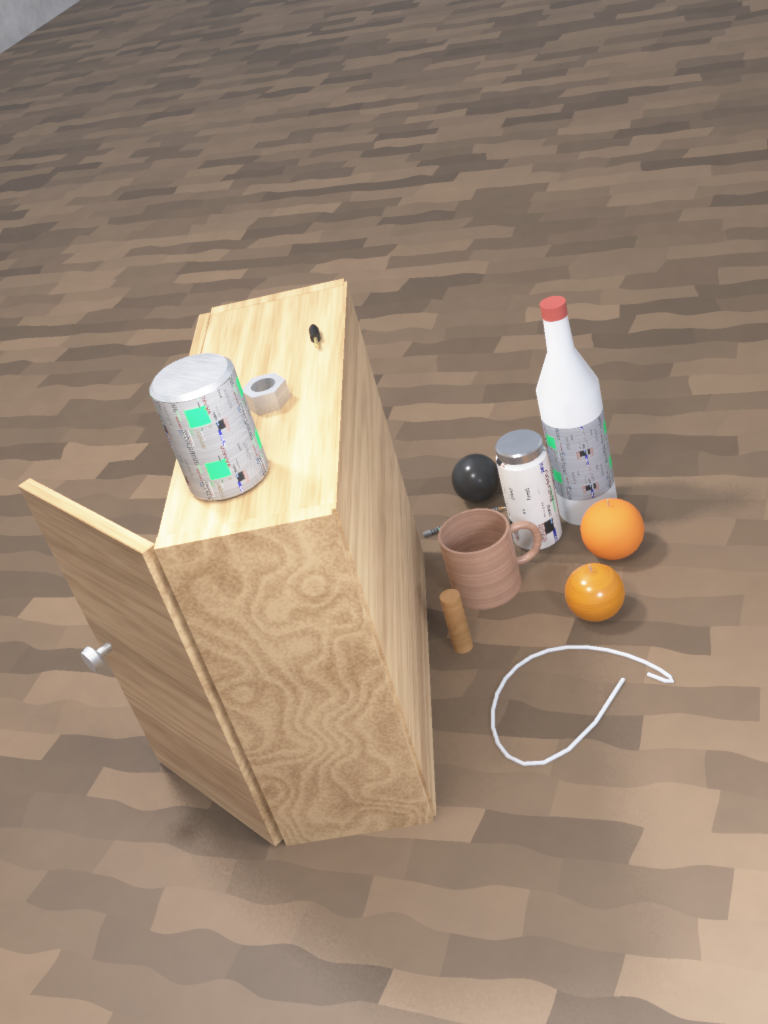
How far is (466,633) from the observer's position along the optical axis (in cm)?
141.5

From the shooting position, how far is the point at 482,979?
1.090 meters

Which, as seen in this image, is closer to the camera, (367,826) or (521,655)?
(367,826)

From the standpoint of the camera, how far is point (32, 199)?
3.134 meters

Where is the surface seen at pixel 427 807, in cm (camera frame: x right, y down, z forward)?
(4.4, 29.6, 122.9)

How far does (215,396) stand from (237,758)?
14.85 inches

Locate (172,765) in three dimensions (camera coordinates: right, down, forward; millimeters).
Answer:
(-236, 283, 1369)

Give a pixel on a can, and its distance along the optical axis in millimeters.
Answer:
[209, 426], 1019 millimeters

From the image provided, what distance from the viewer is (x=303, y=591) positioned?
1061mm

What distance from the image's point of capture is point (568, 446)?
149.2 centimetres

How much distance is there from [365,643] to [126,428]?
1.073 metres

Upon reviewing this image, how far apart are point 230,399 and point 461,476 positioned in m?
0.639

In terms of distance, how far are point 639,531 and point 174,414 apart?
66.3 cm

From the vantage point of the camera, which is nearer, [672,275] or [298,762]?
[298,762]

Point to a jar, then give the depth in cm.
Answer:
[528, 486], 147.9 cm

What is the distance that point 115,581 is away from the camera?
1.130 metres

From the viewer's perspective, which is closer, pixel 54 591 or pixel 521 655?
pixel 521 655

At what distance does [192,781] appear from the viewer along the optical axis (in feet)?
4.422

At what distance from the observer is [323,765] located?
1192 millimetres
